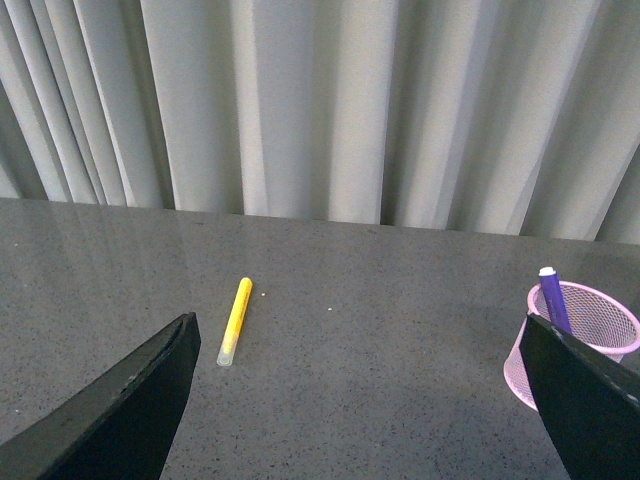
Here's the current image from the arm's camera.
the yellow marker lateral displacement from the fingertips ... 4.1 inches left.
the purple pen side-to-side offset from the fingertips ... 8.0 inches right.
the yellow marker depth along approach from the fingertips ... 9.0 inches.
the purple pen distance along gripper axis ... 8.6 inches.
